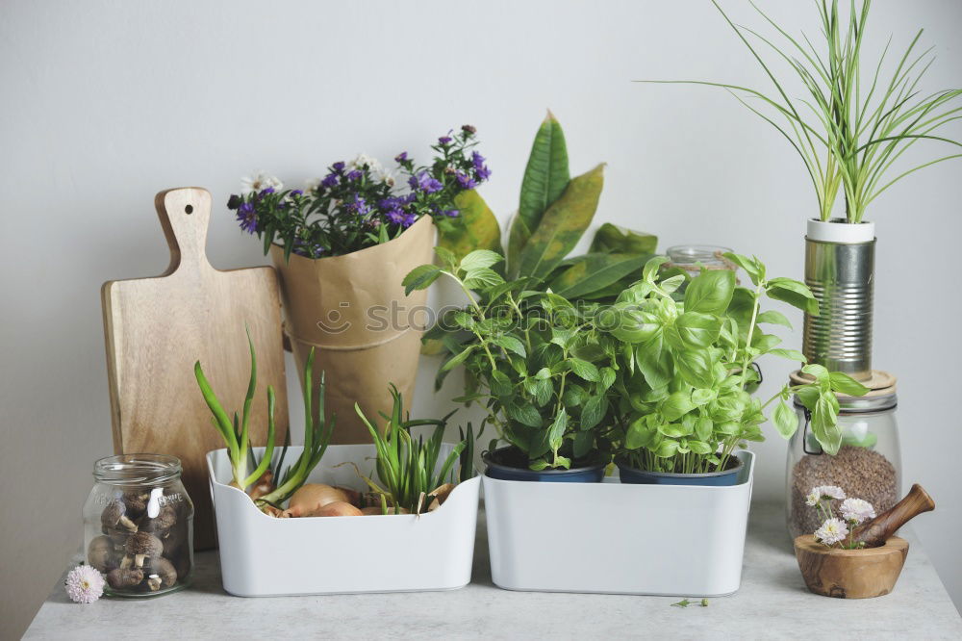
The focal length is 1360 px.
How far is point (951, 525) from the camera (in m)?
1.541
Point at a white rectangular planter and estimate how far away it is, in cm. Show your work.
Pixel: (341, 537)
Edges: (218, 533), (472, 543)
Apparent size = √((472 − 218)² + (543 − 533)²) = 254 px
Real size ≈ 23.5 cm
Distance from the camera = focal length × real size / apparent size = 1360 × 23.5 / 254 = 125.8 cm
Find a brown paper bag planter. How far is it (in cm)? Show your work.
Pixel: (359, 322)
Edges: (347, 442), (365, 249)
Apparent size = √((365 − 347)² + (442 − 249)²) = 194 px
Real size ≈ 20.0 cm
Distance from the camera = focal length × real size / apparent size = 1360 × 20.0 / 194 = 140.2 cm
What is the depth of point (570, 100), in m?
1.490
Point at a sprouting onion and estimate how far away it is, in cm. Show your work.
Pixel: (243, 444)
Edges: (199, 361), (303, 482)
Apparent size = √((303 − 199)² + (482 − 361)²) = 160 px
Real size ≈ 15.5 cm
Distance from the camera = focal length × real size / apparent size = 1360 × 15.5 / 160 = 131.8 cm
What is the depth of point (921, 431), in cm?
152.3
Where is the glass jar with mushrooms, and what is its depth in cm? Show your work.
Pixel: (139, 525)
Edges: (132, 454), (147, 596)
Apparent size = √((147 − 132)² + (596 − 454)²) = 143 px
Real size ≈ 13.3 cm
Distance from the camera = focal length × real size / apparent size = 1360 × 13.3 / 143 = 126.5 cm
